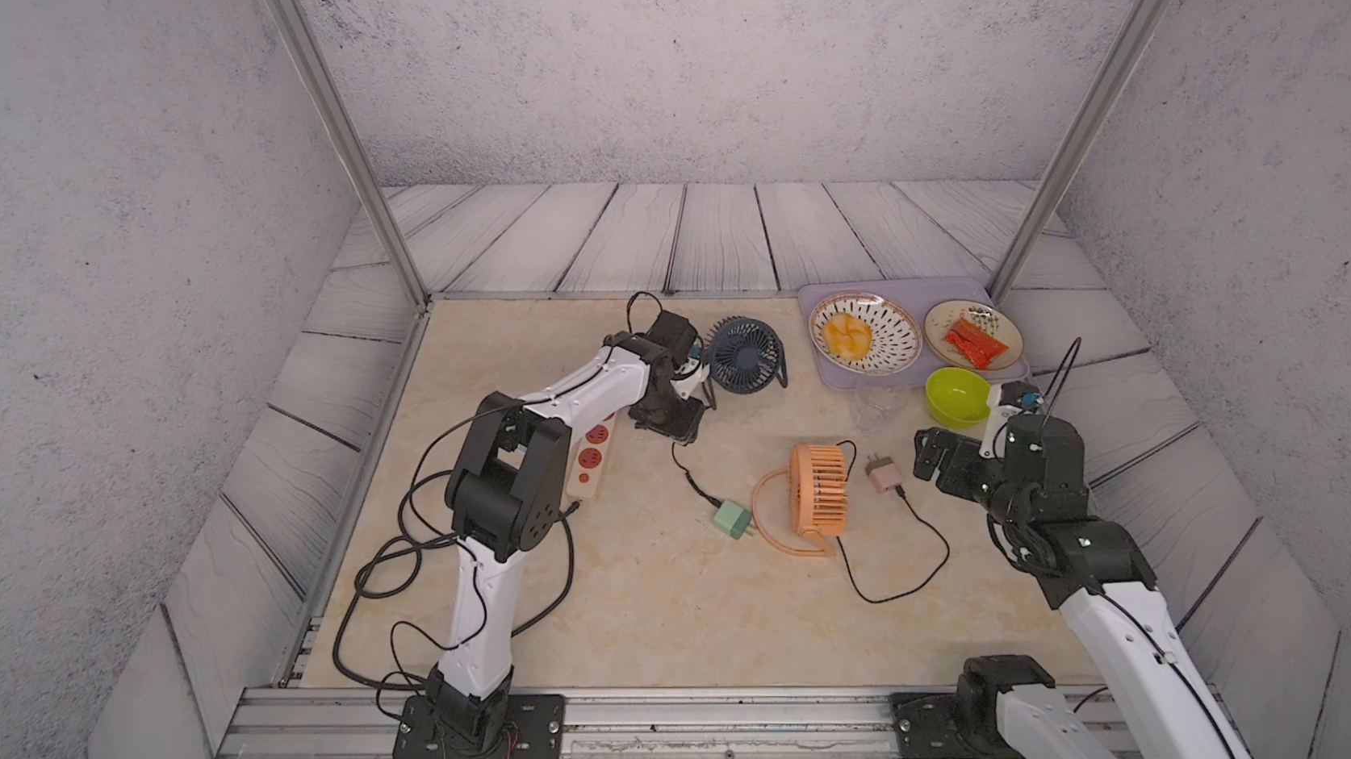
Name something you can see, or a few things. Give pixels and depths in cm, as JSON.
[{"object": "purple tray mat", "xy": [923, 296], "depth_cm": 122.0}, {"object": "clear plastic cup", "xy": [878, 401], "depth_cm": 103.8}, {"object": "patterned bowl with yellow food", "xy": [865, 333], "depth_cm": 112.2}, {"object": "plate with red food", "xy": [966, 334], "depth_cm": 113.1}]
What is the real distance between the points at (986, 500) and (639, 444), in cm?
53.4
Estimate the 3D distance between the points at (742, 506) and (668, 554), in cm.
13.1
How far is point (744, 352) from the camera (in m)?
1.021
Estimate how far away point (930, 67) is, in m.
0.925
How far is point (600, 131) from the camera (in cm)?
100.6
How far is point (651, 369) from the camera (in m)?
0.722
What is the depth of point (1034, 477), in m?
0.577
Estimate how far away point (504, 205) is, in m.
1.113
